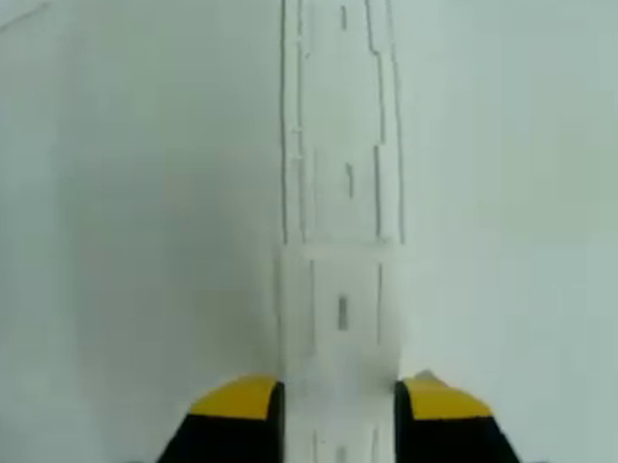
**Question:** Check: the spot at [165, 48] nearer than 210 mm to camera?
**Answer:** Yes.

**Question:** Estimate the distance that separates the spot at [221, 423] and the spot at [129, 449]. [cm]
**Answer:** Around 10.6 cm.

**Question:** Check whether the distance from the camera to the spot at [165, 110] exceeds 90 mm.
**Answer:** Yes.

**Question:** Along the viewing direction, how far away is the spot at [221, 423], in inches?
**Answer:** Around 3.1 in.

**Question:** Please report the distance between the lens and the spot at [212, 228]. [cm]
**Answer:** Around 12.9 cm.

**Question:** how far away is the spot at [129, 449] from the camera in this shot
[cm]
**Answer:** Around 14.0 cm.

